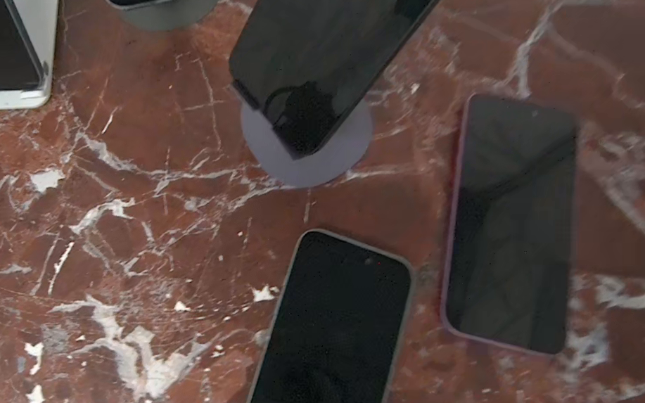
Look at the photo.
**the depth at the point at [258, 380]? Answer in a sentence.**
Seen from the camera, the point at [258, 380] lies at a depth of 27 cm.

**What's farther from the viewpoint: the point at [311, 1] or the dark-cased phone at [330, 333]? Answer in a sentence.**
Seen from the camera, of the point at [311, 1] and the dark-cased phone at [330, 333] the further one is the dark-cased phone at [330, 333].

